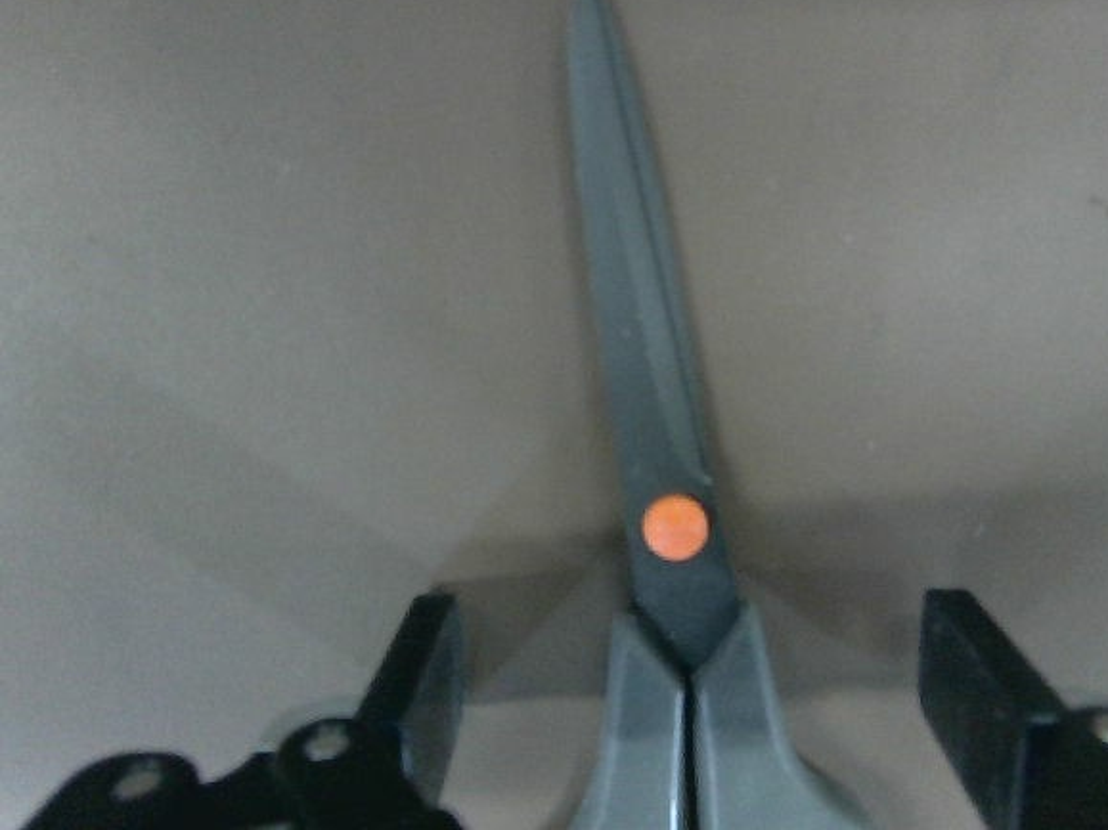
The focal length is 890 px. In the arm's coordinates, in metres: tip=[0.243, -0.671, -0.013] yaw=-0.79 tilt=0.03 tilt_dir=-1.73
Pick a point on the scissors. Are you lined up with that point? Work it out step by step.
Scissors: pixel (651, 486)
Where the gripper would land: (686, 691)
Offset right in the picture ≈ -0.007 m
Offset up in the picture ≈ 0.042 m
Picture right, in the arm's axes = (cos(yaw), sin(yaw)) = (cos(-0.79), sin(-0.79)) = (0.704, -0.710)
Picture up, in the arm's axes = (-sin(yaw), cos(yaw)) = (0.710, 0.704)
Move = offset right × picture right + offset up × picture up = -0.007 × (0.704, -0.710) + 0.042 × (0.710, 0.704) = (0.025, 0.035) m
New position = tip + move = (0.243, -0.671) + (0.025, 0.035) = (0.268, -0.636) m
Distance to move = √(0.025² + 0.035²) = 0.043 m
Lined up (within 0.02 m)? 0.043 ≥ 0.02, so no
